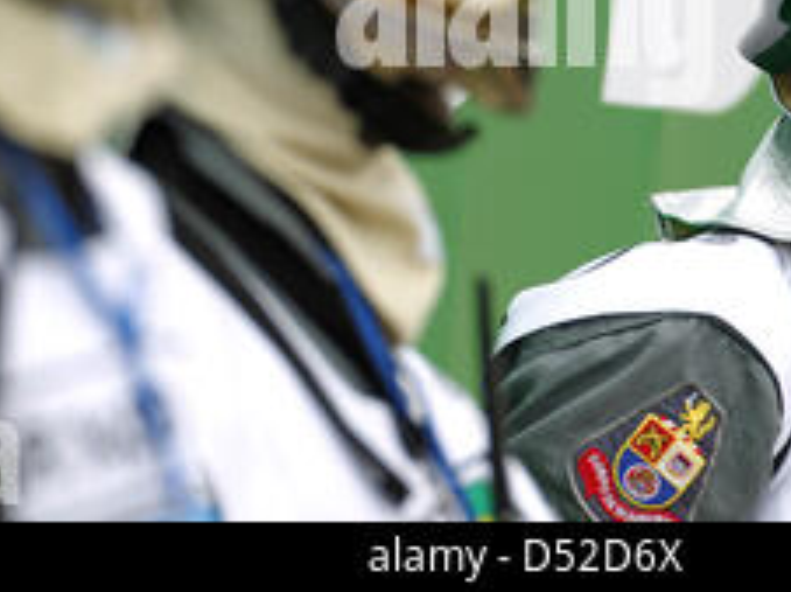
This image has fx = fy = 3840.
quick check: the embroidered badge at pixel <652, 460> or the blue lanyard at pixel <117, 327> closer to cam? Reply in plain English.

Between the embroidered badge at pixel <652, 460> and the blue lanyard at pixel <117, 327>, the one that comes first in depth is the blue lanyard.

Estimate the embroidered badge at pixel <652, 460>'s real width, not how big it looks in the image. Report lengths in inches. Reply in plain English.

To fit around the embroidered badge at pixel <652, 460>, the fingers should spread 2.8 inches.

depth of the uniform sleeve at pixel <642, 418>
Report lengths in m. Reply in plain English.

The uniform sleeve at pixel <642, 418> sits 2.347 metres from the camera.

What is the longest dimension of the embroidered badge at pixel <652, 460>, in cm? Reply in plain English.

The span of the embroidered badge at pixel <652, 460> along its longest direction is 10.0 centimetres.

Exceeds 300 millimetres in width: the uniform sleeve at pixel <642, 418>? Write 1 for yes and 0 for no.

0

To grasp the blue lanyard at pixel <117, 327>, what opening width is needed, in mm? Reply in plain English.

The blue lanyard at pixel <117, 327> is approximately 13 millimetres in width.

